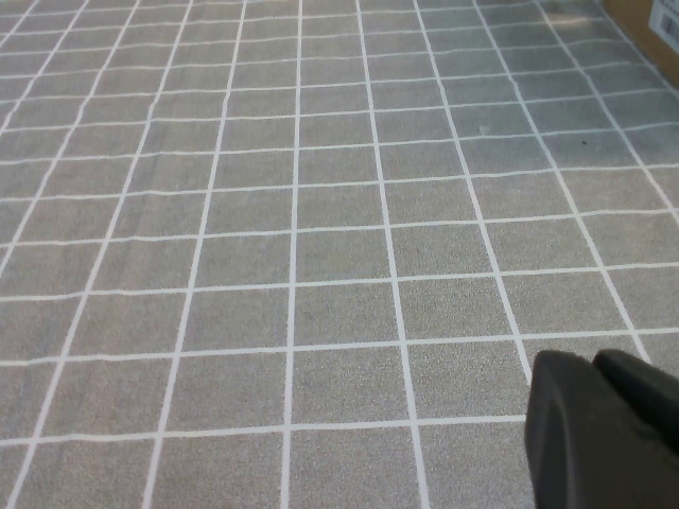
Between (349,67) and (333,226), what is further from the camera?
(349,67)

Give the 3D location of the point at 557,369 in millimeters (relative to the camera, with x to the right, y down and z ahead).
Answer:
(35, 16, 101)

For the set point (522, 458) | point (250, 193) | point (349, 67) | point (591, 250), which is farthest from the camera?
point (349, 67)

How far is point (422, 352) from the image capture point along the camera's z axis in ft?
0.899

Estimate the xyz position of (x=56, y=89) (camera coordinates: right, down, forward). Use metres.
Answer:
(-0.201, -0.130, 0.468)

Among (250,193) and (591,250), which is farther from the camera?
(250,193)

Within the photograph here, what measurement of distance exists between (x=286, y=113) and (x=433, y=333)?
0.209 metres

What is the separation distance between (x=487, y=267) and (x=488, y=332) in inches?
1.62

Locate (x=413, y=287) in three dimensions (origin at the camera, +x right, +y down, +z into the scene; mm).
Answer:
(36, 9, 302)

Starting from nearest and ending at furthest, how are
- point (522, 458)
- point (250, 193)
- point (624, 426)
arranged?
1. point (624, 426)
2. point (522, 458)
3. point (250, 193)

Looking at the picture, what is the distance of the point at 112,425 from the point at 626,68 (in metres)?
0.396

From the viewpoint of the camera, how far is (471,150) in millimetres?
382

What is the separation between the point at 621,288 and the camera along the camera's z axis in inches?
11.58

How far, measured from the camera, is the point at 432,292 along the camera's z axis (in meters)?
0.299

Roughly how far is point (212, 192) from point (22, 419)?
0.158 m

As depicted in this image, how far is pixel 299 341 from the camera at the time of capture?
0.283 metres

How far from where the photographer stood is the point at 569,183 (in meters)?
0.352

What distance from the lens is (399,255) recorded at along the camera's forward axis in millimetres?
319

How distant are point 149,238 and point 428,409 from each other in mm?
176

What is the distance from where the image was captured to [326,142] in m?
0.397

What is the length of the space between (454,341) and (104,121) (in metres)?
0.287

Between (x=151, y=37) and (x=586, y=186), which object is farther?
(x=151, y=37)

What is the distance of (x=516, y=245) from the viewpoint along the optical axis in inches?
12.56
